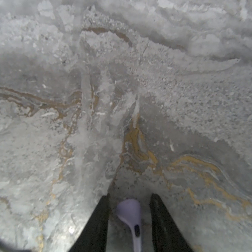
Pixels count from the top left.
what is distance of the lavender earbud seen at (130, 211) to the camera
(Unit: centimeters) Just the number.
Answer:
9.6
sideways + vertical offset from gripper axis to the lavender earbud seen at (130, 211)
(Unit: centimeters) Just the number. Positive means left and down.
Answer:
-0.1, 0.6
